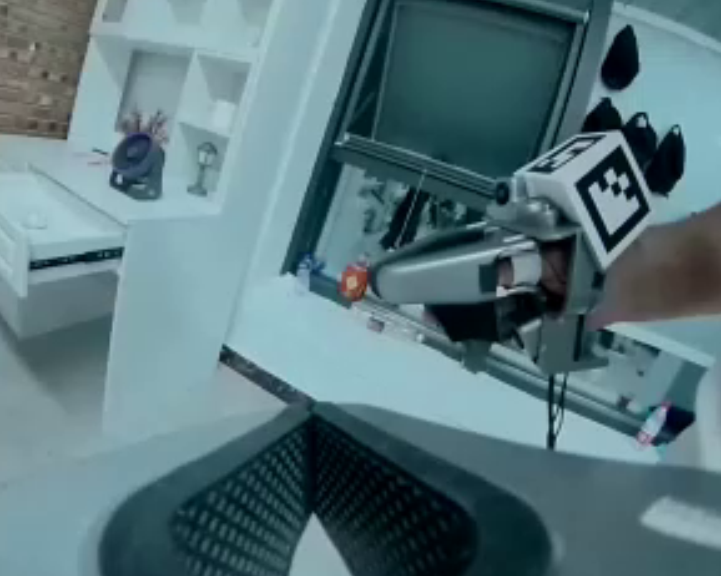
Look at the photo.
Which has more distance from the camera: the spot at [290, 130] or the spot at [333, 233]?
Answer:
The spot at [333, 233]
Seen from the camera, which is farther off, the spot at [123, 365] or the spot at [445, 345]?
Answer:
The spot at [445, 345]
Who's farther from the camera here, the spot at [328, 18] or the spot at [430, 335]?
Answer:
The spot at [430, 335]
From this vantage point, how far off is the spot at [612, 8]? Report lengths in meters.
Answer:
1.15 m
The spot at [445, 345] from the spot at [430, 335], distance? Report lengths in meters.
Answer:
0.08 m
